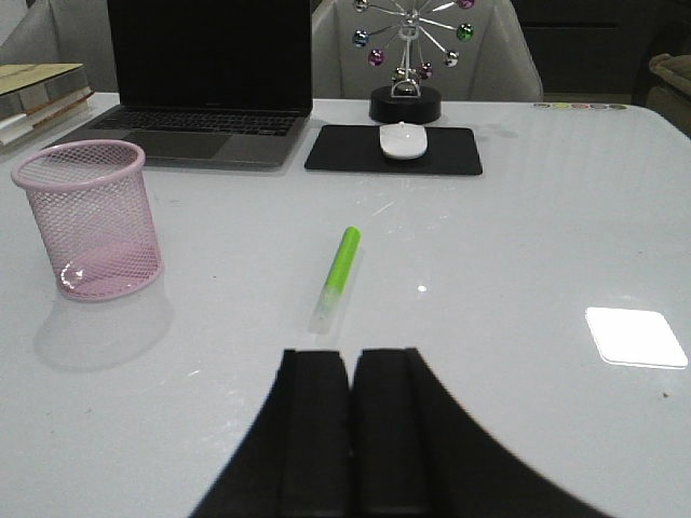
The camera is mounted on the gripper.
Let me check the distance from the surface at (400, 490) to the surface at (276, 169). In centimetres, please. 57.1
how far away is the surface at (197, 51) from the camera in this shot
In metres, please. 0.784
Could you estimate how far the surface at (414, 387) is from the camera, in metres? 0.100
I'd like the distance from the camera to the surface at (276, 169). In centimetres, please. 62.8
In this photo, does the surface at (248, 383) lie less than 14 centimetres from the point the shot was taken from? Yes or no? No.
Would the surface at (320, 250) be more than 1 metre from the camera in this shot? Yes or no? No.
